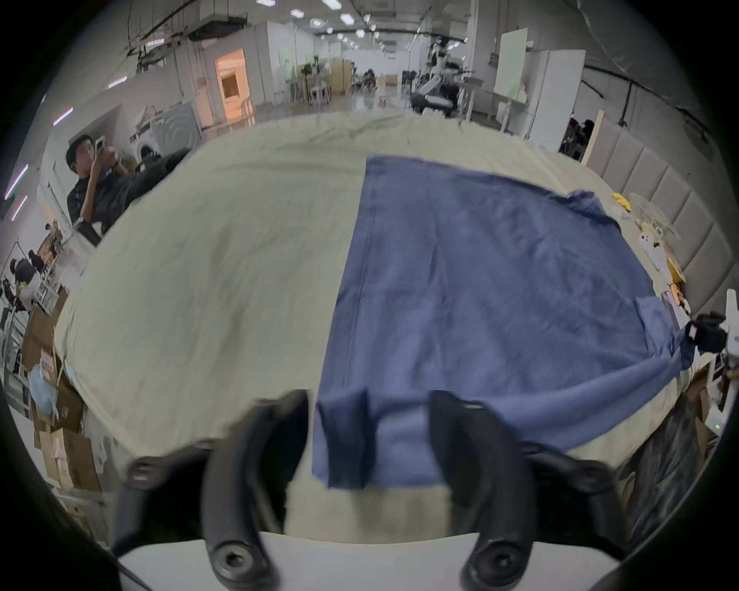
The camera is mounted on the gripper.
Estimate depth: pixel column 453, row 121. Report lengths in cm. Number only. 61.4
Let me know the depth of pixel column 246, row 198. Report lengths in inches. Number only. 10.2
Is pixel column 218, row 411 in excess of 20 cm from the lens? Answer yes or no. no
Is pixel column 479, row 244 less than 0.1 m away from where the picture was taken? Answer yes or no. no
